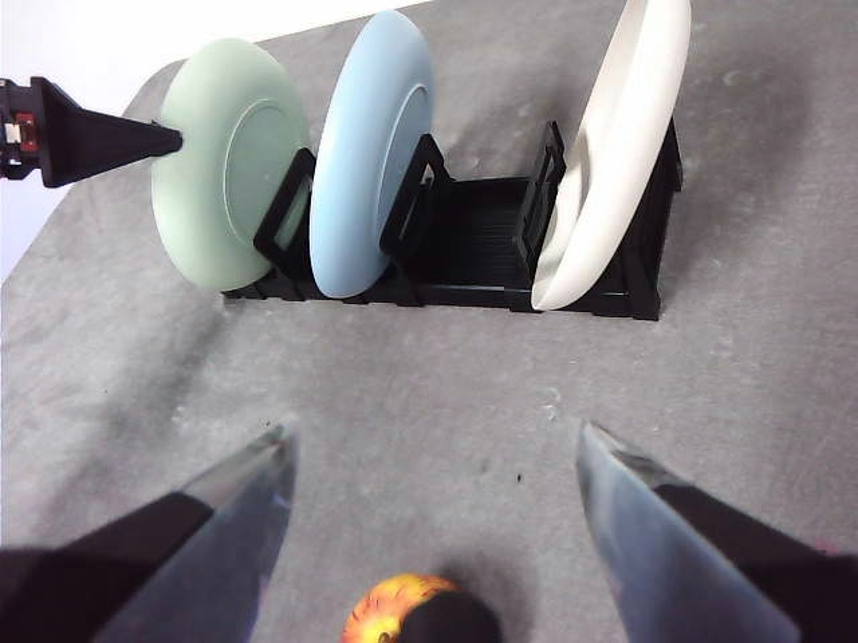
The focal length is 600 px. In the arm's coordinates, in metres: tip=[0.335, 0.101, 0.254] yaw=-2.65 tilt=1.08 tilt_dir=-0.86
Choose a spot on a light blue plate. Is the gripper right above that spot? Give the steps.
Light blue plate: pixel (380, 113)
Spot straight below the gripper: (612, 639)
Offset right in the picture ≈ -0.063 m
Offset up in the picture ≈ 0.246 m
Picture right, in the arm's axes = (cos(yaw), sin(yaw)) = (cos(-2.65), sin(-2.65)) = (-0.882, -0.472)
Picture up, in the arm's axes = (-sin(yaw), cos(yaw)) = (0.472, -0.882)
Move = offset right × picture right + offset up × picture up = -0.063 × (-0.882, -0.472) + 0.246 × (0.472, -0.882) = (0.172, -0.187) m
Goal = tip + move = (0.335, 0.101) + (0.172, -0.187) = (0.507, -0.086) m
Distance to move = √(0.172² + (-0.187)²) = 0.254 m
Lined up (within 0.02 m)? 0.254 ≥ 0.02, so no
